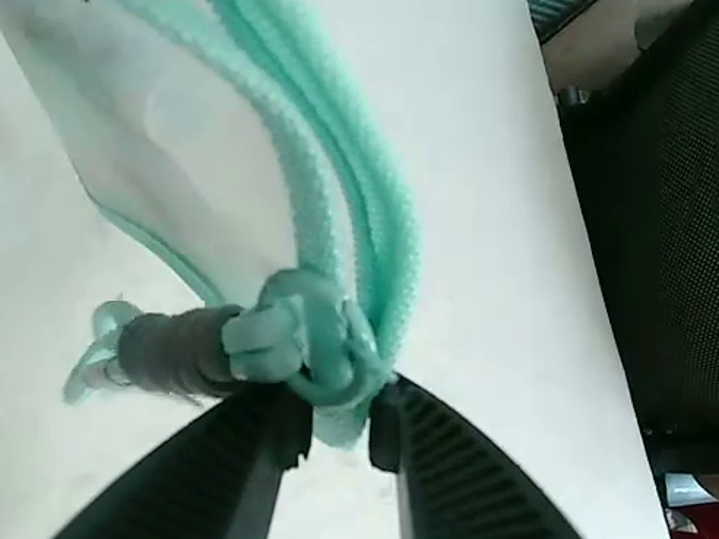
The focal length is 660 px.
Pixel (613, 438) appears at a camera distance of 52.5 centimetres.
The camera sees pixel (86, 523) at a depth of 8.4 centimetres.
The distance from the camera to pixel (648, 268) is 65.5 centimetres.
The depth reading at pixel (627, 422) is 54.1 centimetres.
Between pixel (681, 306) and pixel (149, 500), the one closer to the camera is pixel (149, 500).
